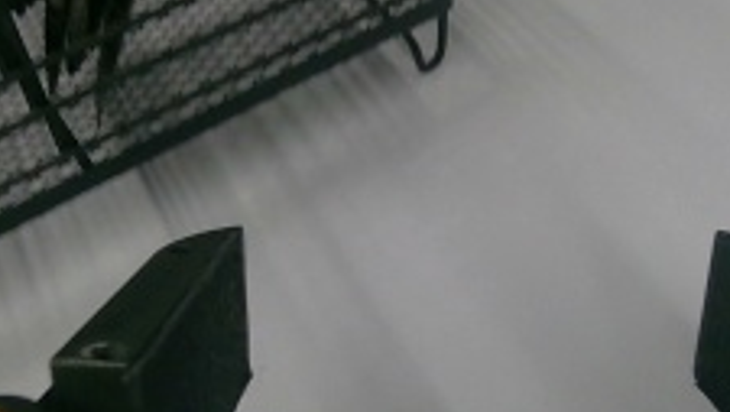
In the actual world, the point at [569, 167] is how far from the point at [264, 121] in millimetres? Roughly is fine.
Best guess: 90 mm.

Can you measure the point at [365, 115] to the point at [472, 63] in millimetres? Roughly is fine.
Roughly 38 mm.

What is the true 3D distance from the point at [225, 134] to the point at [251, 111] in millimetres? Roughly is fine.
About 11 mm, straight-line.

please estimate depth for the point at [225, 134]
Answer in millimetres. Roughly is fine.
Maybe 214 mm.

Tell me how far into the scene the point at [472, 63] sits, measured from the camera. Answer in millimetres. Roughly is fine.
It's 217 mm away.

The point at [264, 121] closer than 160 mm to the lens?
No.

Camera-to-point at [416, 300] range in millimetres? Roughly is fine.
174 mm, roughly.

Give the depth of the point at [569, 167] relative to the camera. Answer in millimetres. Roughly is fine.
I'd say 190 mm.

